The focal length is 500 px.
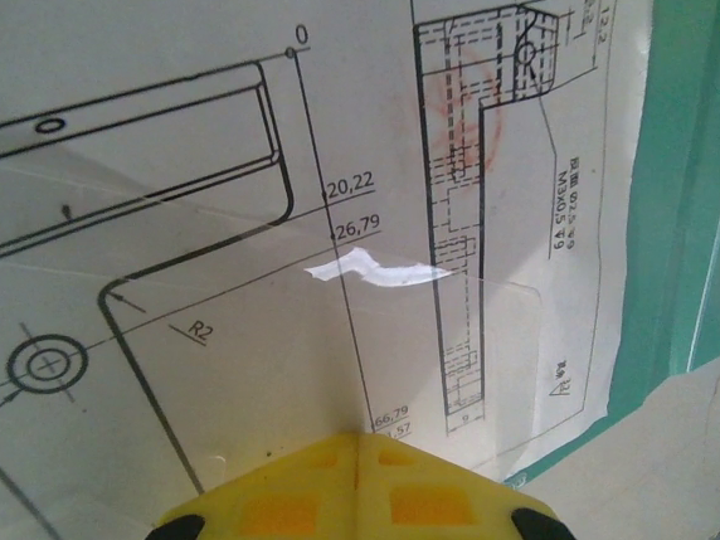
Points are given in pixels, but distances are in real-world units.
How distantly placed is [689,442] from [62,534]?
0.205 meters

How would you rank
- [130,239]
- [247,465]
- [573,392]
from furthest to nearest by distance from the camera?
[573,392] > [247,465] > [130,239]

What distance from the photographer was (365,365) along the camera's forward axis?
0.087 meters

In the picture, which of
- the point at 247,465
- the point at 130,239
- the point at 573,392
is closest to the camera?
the point at 130,239

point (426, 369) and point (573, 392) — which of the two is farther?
point (573, 392)

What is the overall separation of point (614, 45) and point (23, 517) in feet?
0.381

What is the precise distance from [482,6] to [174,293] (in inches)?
2.31

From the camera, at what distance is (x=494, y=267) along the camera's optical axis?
0.093 metres

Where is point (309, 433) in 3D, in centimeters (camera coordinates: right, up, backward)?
(-0.9, -2.9, -8.7)

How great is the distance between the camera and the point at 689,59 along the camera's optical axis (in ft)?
0.311

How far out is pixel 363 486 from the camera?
0.071 metres

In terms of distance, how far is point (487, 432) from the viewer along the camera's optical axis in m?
0.115

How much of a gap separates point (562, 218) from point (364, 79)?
5.2 centimetres

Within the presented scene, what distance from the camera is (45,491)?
2.63 inches

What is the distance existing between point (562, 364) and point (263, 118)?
0.093 meters

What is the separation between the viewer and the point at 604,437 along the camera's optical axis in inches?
5.83

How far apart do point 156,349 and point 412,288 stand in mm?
42

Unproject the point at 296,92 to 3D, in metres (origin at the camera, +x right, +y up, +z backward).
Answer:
(-0.008, 0.022, -0.062)

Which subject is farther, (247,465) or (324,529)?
(247,465)

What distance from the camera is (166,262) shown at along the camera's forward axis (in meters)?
0.063

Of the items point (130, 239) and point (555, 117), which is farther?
point (555, 117)

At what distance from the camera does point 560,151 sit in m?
0.089

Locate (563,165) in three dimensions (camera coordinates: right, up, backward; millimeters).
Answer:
(37, 19, -91)
